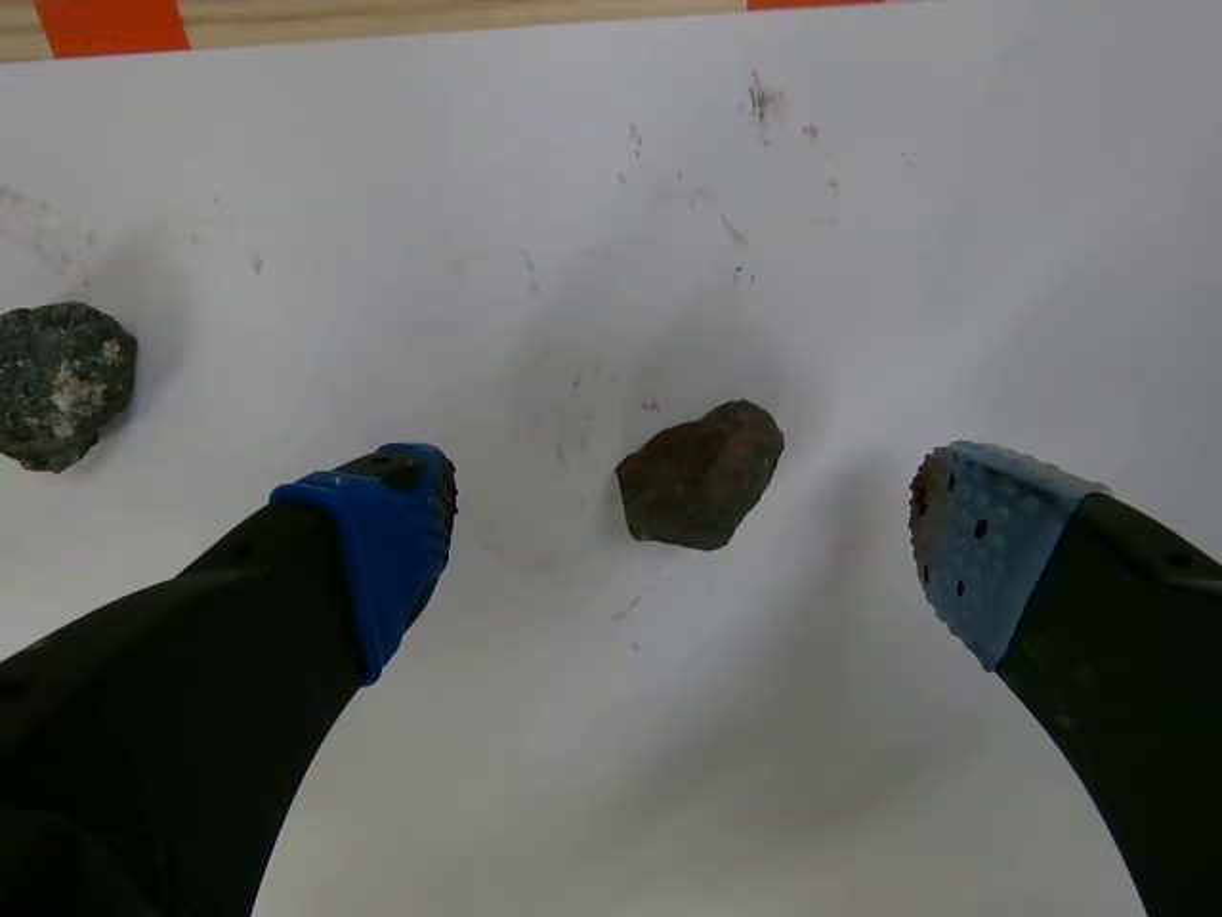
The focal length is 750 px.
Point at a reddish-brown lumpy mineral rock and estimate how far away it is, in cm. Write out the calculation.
Pixel: (701, 476)
Edges: (625, 518), (784, 448)
Size in the image = √((784 - 625)² + (518 - 448)²) = 174 px
Real size ≈ 2.9 cm
Depth = focal length × real size / size in the image = 750 × 2.9 / 174 = 12.5 cm
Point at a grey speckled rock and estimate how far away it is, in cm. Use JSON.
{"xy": [62, 383], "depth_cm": 11.0}
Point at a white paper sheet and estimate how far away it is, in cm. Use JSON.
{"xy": [898, 230], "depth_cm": 12.0}
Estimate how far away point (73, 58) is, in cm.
10.9
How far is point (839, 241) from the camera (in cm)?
12.1
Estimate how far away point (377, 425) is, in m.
0.130
